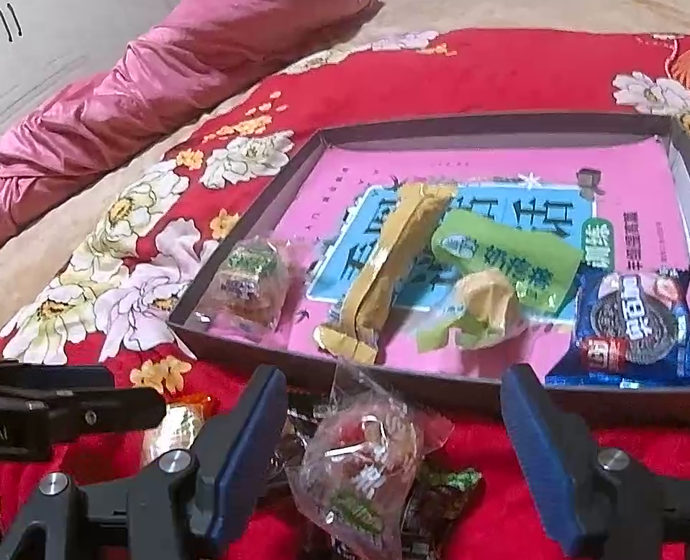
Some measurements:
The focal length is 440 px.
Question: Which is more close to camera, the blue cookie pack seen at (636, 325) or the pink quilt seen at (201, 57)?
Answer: The blue cookie pack is nearer.

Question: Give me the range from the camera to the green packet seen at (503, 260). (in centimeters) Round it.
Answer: Depth: 21 centimeters.

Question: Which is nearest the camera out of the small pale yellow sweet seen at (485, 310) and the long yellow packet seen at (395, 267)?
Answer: The small pale yellow sweet, I think.

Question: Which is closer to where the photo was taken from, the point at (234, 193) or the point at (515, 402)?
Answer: The point at (515, 402) is in front.

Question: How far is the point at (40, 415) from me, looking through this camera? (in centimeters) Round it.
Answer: Depth: 12 centimeters.

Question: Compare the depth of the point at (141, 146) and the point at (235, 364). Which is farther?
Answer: That's the point at (141, 146).

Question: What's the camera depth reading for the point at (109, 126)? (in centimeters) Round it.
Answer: I'd estimate 66 centimeters.

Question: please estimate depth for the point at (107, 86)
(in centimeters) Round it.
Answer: Maybe 69 centimeters.

